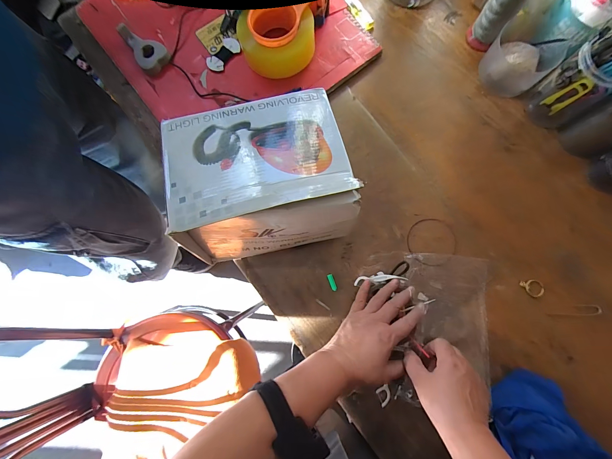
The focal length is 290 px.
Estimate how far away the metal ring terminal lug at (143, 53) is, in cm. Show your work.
Opposite edges: (118, 25), (164, 67)
True span ≈ 10.8 cm
Span in the image = sqrt((164 - 118)^2 + (67 - 25)^2) = 62 px
Distance = focal length * true span / span in the image = 290 * 10.8 / 62 = 50.5 cm
